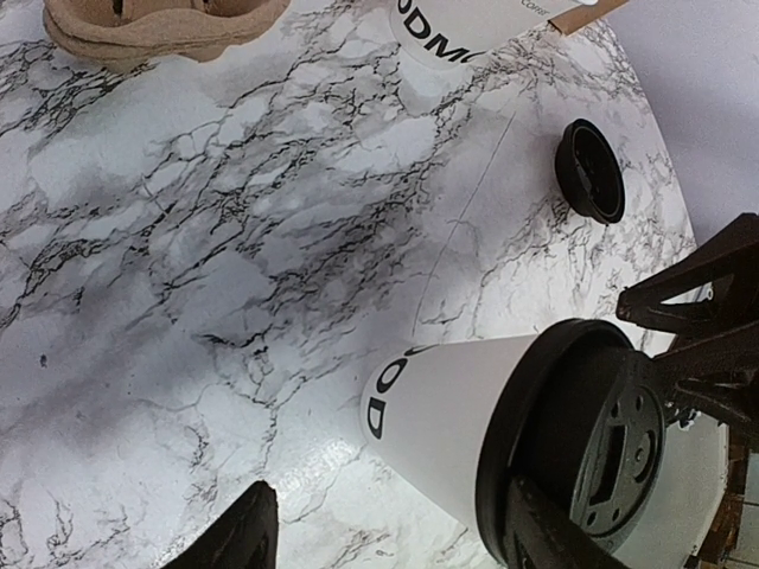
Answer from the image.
teleop check: sideways distance from claw to the takeout coffee? Reply in plain English.
Answer:
Should be 1.9 cm right.
I need to line up with the loose black lid. How far sideways? Reply in plain English.
Answer:
Looks like 17.5 cm right.
Need the left-right offset of the lidless cup wrt the fingertips. Reply in plain English.
Answer:
Close to 3.8 cm right.
I want to know how far the lidless cup is from the camera. Reply in plain English.
Answer:
Roughly 18.7 cm.
If we only count the gripper's forward direction, how far is the takeout coffee from the fingertips? Reply in plain English.
Answer:
Estimated 2.9 cm.
Please report the up or down distance, in the wrist camera image, between the gripper's pointing line and the takeout coffee. Reply in plain English.
Answer:
0.4 cm up relative to the gripper axis.
if the hand moves 20 cm straight ahead, does it still fall short of the loose black lid
Return a boolean.
Answer:
true
